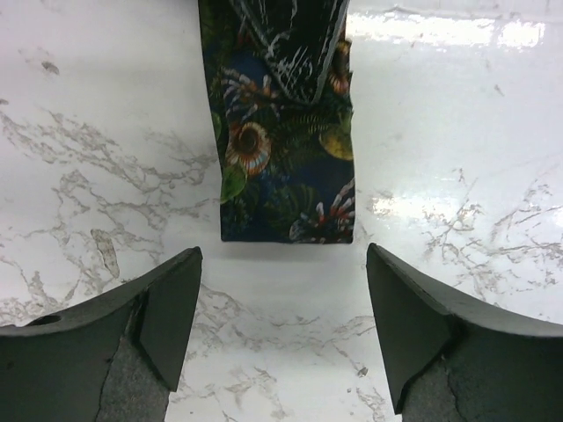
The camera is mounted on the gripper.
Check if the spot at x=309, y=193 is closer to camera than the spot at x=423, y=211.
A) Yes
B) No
A
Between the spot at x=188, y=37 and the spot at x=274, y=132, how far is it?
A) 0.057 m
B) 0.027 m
A
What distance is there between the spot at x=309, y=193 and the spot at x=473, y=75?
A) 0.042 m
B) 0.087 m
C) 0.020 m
B
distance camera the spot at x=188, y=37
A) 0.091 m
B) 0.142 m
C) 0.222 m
B
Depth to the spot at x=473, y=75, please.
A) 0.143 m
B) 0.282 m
A
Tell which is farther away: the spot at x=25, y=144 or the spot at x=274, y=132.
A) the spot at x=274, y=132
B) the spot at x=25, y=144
B
